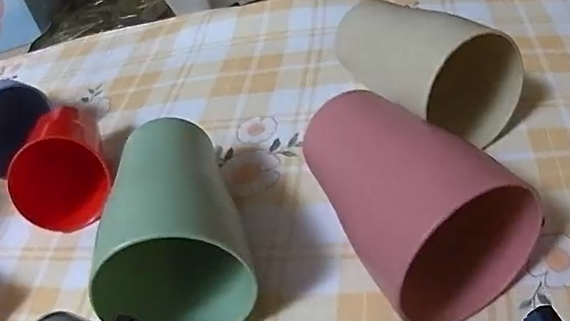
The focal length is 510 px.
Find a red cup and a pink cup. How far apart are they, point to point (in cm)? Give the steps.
Red cup: at (61, 177), depth ~ 28.9 cm
Pink cup: at (460, 233), depth ~ 22.5 cm
Offset in the image plane ~ 22.9 cm
Depth offset = 28.9 - 22.5 = 6.4 cm
Straight-line distance = sqrt(offset in the image plane**2 + depth offset**2) = sqrt(22.9**2 + 6.4**2) = 23.8 cm
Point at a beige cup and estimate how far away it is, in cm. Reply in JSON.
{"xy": [437, 43], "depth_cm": 23.6}
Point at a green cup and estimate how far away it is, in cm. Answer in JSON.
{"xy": [171, 263], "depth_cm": 24.0}
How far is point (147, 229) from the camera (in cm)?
18.0
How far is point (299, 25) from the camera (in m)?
0.397
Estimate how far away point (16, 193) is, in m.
0.263
